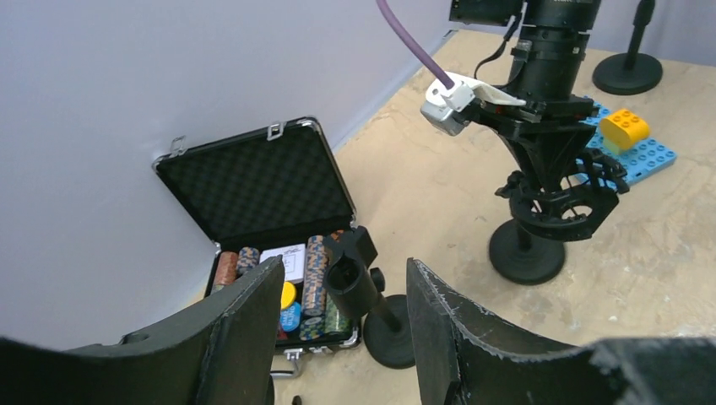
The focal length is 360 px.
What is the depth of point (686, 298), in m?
0.457
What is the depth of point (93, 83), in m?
0.513
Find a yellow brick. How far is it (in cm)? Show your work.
Position in the image: (625, 128)
Endpoints: (615, 112), (633, 145)
Apparent size = sqrt((633 - 615)^2 + (145 - 112)^2) = 38 px
True size ≈ 5.7 cm
Depth = focal length * true size / apparent size = 360 * 5.7 / 38 = 54.0 cm
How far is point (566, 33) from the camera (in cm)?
29.4
